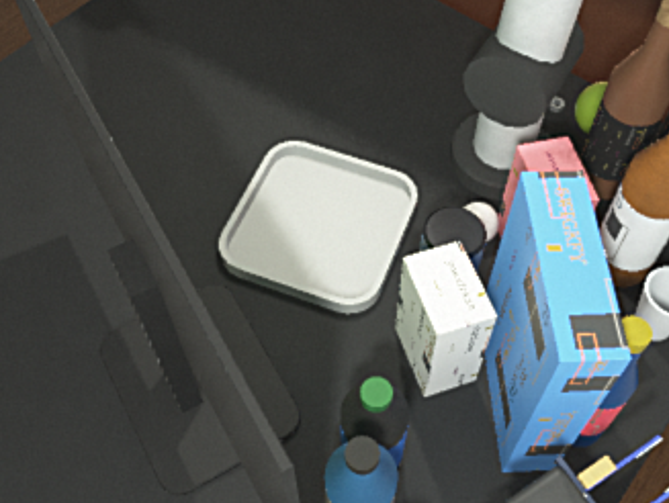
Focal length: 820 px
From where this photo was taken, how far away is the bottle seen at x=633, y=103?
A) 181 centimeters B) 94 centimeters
B)

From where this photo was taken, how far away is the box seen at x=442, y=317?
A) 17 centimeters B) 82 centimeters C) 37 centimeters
B)

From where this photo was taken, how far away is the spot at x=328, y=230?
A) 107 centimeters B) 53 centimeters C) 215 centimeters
A)

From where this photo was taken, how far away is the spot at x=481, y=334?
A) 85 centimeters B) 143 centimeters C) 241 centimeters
A)

